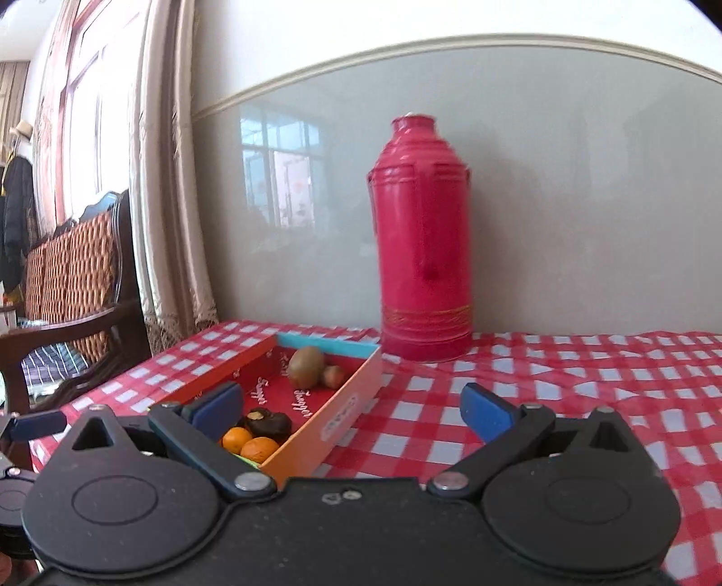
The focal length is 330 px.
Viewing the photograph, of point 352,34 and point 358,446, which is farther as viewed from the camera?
point 352,34

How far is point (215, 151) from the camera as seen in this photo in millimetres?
717

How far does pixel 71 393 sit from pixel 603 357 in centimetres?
113.0

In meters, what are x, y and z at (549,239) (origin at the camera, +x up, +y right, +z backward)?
(0.112, 0.336, -0.494)

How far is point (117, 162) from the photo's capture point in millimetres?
1035

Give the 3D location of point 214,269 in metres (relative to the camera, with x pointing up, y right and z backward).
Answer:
(0.092, -0.354, -0.812)

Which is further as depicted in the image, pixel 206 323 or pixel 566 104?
pixel 206 323

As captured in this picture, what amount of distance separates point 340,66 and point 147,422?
0.69m

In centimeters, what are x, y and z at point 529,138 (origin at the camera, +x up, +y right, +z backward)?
(28.2, 29.8, -46.0)

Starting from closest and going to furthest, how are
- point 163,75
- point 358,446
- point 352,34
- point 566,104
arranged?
point 358,446, point 566,104, point 352,34, point 163,75

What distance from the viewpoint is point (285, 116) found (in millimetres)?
624

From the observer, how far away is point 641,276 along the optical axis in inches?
17.02

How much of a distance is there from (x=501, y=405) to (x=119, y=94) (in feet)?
5.35

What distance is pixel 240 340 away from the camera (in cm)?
62.2

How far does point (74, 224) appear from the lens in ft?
3.33

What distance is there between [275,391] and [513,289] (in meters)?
0.42

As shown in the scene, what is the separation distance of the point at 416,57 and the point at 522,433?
2.121 ft

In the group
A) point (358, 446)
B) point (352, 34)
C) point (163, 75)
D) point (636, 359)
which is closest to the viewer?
point (358, 446)

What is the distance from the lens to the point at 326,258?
2.209ft

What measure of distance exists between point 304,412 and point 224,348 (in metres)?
0.28

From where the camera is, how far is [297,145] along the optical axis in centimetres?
63.3

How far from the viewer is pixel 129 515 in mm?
39

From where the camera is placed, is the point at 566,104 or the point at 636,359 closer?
the point at 636,359
